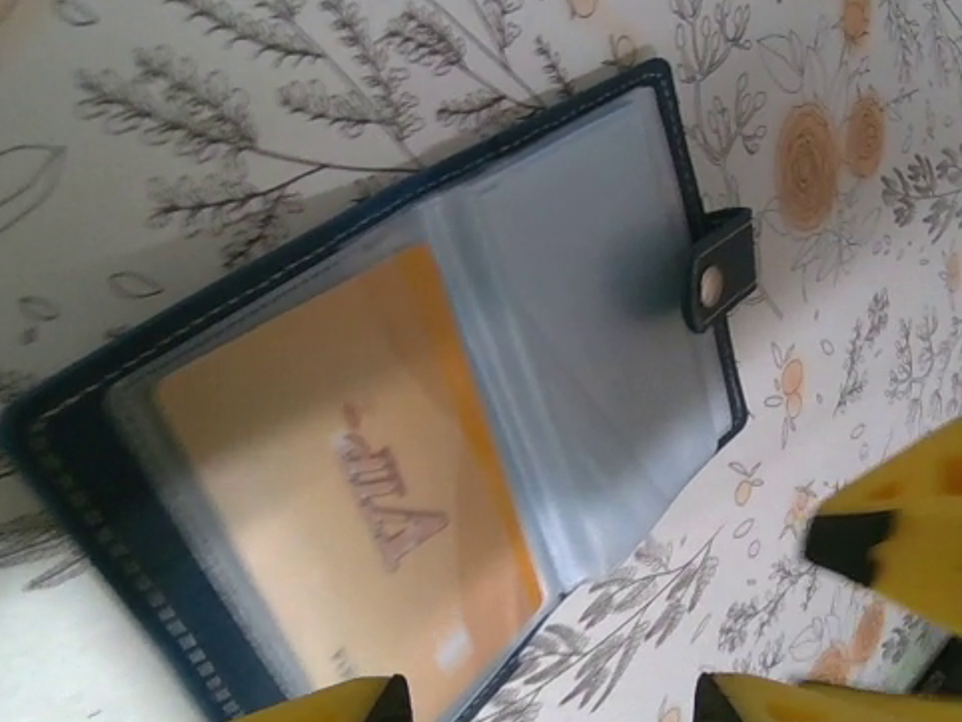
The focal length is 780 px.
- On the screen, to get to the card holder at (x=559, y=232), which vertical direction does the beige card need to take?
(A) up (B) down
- (A)
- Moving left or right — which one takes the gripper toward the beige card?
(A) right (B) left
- (B)
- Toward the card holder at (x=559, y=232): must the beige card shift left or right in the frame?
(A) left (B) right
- (B)
